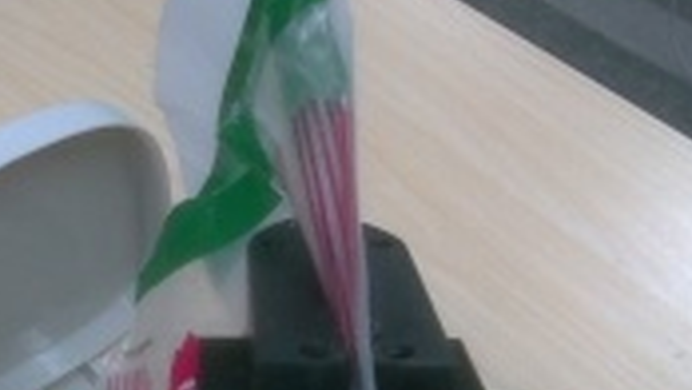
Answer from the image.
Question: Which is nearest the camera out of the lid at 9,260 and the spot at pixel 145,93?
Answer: lid at 9,260

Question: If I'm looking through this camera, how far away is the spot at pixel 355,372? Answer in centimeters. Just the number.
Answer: 8.2

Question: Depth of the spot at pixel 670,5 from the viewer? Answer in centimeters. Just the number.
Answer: 182.7

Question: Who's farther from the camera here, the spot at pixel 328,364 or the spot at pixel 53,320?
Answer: spot at pixel 53,320

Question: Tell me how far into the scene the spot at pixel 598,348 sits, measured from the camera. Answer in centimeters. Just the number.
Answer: 39.1

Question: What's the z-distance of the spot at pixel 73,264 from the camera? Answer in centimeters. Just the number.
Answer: 20.5

